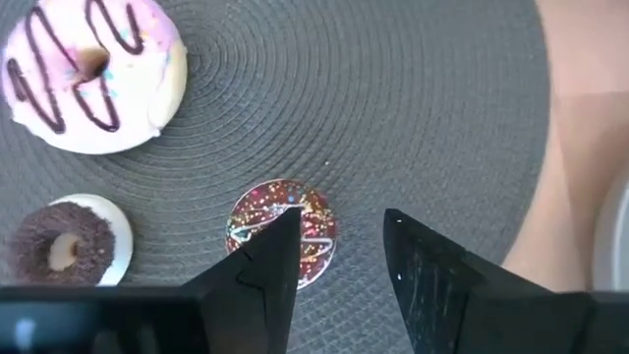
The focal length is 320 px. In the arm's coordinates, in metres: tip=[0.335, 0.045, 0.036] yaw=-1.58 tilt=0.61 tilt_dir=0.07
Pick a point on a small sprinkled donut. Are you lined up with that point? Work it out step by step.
Small sprinkled donut: pixel (316, 224)
Spot straight below the gripper: (343, 238)
Offset right in the image: about -0.011 m
Offset up in the image: about 0.005 m
Image right, in the arm's axes = (cos(yaw), sin(yaw)) = (cos(-1.58), sin(-1.58)) = (-0.009, -1.000)
Image up, in the arm's axes = (-sin(yaw), cos(yaw)) = (1.000, -0.009)
Move = offset right * image right + offset up * image up = -0.011 * (-0.009, -1.000) + 0.005 * (1.000, -0.009) = (0.005, 0.011) m
New position = tip + move = (0.335, 0.045) + (0.005, 0.011) = (0.340, 0.056) m
Length of the move = sqrt(0.005^2 + 0.011^2) = 0.012 m
Lined up (within 0.02 m)? 0.012 < 0.02, so yes
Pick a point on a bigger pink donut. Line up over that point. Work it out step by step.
Bigger pink donut: pixel (88, 73)
Spot straight below the gripper: (343, 238)
Offset right in the image: about -0.118 m
Offset up in the image: about 0.074 m
Image right, in the arm's axes = (cos(yaw), sin(yaw)) = (cos(-1.58), sin(-1.58)) = (-0.009, -1.000)
Image up, in the arm's axes = (-sin(yaw), cos(yaw)) = (1.000, -0.009)
Move = offset right * image right + offset up * image up = -0.118 * (-0.009, -1.000) + 0.074 * (1.000, -0.009) = (0.075, 0.117) m
New position = tip + move = (0.335, 0.045) + (0.075, 0.117) = (0.410, 0.162) m
Length of the move = sqrt(0.075^2 + 0.117^2) = 0.139 m
Lined up before the move (within 0.02 m)? 0.139 >= 0.02, so no
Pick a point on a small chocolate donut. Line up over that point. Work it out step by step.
Small chocolate donut: pixel (64, 245)
Spot straight below the gripper: (343, 238)
Offset right in the image: about -0.119 m
Offset up in the image: about -0.005 m
Image right, in the arm's axes = (cos(yaw), sin(yaw)) = (cos(-1.58), sin(-1.58)) = (-0.009, -1.000)
Image up, in the arm's axes = (-sin(yaw), cos(yaw)) = (1.000, -0.009)
Move = offset right * image right + offset up * image up = -0.119 * (-0.009, -1.000) + (-0.005) * (1.000, -0.009) = (-0.004, 0.119) m
New position = tip + move = (0.335, 0.045) + (-0.004, 0.119) = (0.331, 0.164) m
Length of the move = sqrt((-0.004)^2 + 0.119^2) = 0.119 m
Lined up before the move (within 0.02 m)? 0.119 >= 0.02, so no
